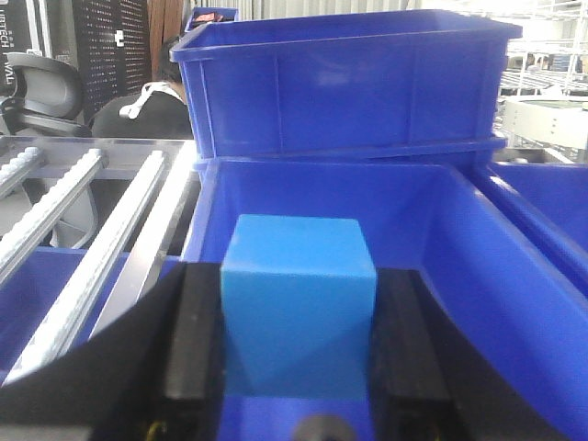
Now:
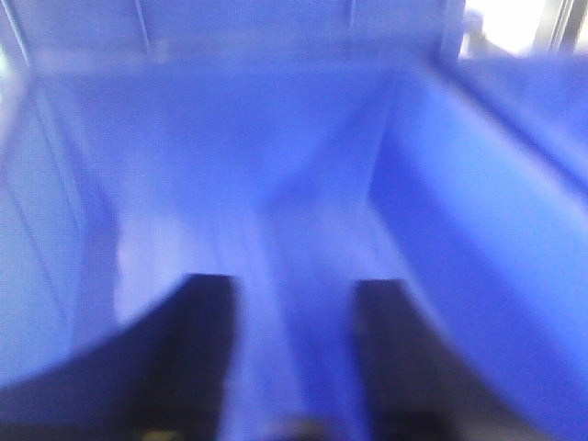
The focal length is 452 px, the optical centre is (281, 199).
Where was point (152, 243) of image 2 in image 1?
hidden
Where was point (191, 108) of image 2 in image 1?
[303, 187]
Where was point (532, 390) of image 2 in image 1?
[514, 377]
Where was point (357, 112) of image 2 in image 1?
[414, 197]
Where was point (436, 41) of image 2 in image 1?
[472, 154]
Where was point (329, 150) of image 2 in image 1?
[393, 222]
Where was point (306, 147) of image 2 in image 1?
[377, 219]
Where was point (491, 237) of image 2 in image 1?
[492, 278]
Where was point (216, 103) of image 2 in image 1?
[319, 185]
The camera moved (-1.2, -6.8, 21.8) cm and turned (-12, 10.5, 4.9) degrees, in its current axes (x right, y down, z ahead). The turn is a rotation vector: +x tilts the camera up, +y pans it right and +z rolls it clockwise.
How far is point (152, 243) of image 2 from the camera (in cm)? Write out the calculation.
In image 1: hidden, so can't triangulate
Depth ~ 44.9 cm
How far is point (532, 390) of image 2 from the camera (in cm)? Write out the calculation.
In image 1: (514, 377)
Lens distortion: small
Corrected for the turn = (514, 377) rotated by (12, -10.5, -4.9) degrees = (417, 252)
Parallax in y = 252 - 390 = -138 px
Pixels from centre = 252 - 199 = 53 px
Depth = (focal length * move down - pixels from centre * move ahead) / parallax = (452 * (-6.8) - 53 * 21.8) / (-138) = (-3073.6 - 1155.4) / (-138) = -4229 / (-138) = 30.6 cm
